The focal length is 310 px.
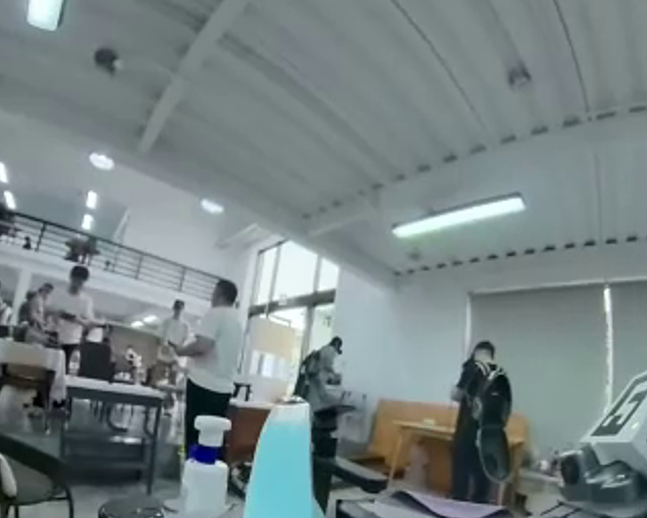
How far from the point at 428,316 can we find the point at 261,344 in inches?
97.54

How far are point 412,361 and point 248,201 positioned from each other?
2.953 m

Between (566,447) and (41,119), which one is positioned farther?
(566,447)

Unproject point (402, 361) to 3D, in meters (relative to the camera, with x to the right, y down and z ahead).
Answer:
(1.139, 1.391, 4.166)

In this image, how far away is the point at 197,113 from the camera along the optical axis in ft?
7.539

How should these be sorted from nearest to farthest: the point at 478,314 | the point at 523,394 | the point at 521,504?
the point at 521,504, the point at 523,394, the point at 478,314

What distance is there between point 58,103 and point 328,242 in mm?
2982

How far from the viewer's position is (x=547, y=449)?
262.8 centimetres

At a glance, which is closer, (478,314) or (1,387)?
(1,387)

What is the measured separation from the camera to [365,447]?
3.816 meters

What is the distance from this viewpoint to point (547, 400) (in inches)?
114.74

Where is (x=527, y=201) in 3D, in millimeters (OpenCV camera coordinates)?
(1874, -612, 2763)

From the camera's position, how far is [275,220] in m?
3.286

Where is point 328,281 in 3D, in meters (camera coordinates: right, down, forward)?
(0.085, 0.349, 4.960)

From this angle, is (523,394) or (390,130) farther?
(523,394)

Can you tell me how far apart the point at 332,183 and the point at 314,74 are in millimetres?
1144

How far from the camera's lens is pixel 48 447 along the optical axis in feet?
4.490

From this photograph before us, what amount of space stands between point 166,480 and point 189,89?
2.919 meters

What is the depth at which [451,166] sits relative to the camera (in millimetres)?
2508

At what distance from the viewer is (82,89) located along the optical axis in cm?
194.9

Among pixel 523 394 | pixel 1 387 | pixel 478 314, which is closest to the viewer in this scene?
pixel 1 387

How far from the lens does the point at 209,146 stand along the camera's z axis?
264.3 centimetres

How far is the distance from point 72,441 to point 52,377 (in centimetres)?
56.4
